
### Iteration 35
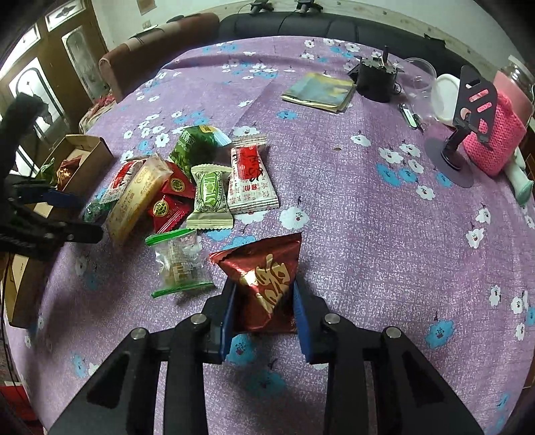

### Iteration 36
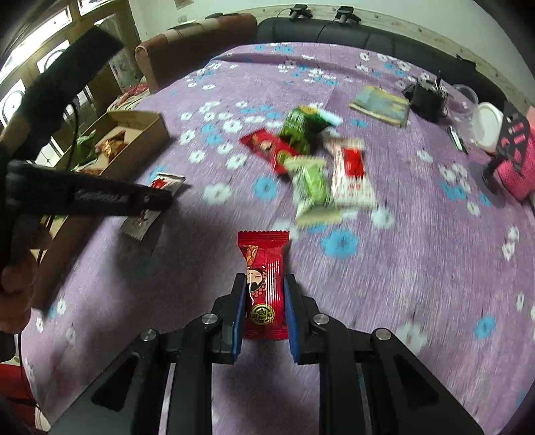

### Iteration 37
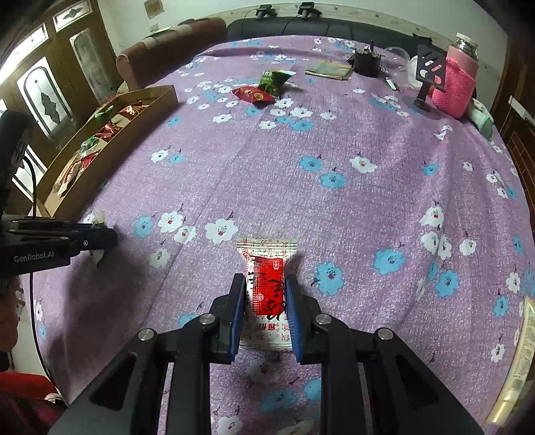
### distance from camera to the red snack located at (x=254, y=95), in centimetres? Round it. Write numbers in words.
twenty-four centimetres

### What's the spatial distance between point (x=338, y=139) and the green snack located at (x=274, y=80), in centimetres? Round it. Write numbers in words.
fourteen centimetres

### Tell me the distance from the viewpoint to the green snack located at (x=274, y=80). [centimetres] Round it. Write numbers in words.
twenty-four centimetres

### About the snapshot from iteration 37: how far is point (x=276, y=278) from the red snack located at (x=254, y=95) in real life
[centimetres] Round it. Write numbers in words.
twenty-five centimetres

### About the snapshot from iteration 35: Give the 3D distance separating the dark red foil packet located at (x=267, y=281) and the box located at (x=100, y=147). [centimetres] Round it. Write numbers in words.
twenty-seven centimetres

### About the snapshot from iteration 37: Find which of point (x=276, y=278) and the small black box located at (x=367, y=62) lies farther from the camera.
the small black box located at (x=367, y=62)

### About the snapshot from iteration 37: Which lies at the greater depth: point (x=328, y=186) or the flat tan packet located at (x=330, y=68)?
the flat tan packet located at (x=330, y=68)

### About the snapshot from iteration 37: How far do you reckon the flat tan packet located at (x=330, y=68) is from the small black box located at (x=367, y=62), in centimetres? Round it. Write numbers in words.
nine centimetres

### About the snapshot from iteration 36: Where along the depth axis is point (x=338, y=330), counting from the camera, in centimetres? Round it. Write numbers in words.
seven centimetres

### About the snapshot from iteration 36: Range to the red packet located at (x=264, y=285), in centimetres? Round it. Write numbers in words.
eleven centimetres

